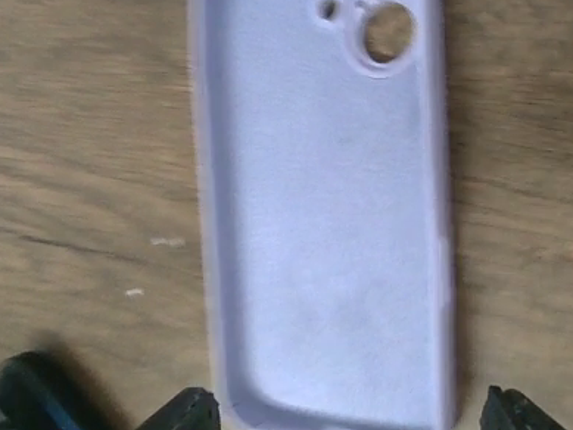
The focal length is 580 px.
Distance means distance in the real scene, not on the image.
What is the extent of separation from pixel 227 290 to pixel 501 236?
0.288ft

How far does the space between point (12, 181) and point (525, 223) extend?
0.692ft

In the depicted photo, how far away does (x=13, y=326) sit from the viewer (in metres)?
0.264

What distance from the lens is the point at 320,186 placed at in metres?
0.168

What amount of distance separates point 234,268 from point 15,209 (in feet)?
0.401

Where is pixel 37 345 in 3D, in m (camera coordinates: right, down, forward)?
(-0.106, 0.056, 0.256)

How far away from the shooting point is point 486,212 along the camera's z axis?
0.475 feet

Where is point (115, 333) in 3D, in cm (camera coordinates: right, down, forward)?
(-6.5, 4.6, 22.8)

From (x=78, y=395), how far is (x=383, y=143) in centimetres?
16.6

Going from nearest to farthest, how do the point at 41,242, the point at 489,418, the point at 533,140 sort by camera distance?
the point at 489,418 < the point at 533,140 < the point at 41,242

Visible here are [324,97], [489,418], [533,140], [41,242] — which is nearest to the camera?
[489,418]

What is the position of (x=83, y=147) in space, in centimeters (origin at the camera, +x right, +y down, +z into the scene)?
(-7.7, -2.6, 22.8)

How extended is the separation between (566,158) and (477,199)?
24 millimetres

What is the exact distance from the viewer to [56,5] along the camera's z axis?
0.229m

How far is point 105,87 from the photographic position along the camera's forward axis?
21.8 cm

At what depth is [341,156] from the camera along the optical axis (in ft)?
0.536

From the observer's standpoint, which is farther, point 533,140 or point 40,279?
point 40,279

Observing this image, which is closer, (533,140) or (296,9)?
(533,140)

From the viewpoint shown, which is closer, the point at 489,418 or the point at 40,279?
the point at 489,418

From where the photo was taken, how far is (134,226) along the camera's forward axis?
217 mm

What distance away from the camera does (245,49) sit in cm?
17.8

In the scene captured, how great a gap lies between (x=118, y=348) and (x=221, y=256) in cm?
7.3

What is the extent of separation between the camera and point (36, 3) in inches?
9.28
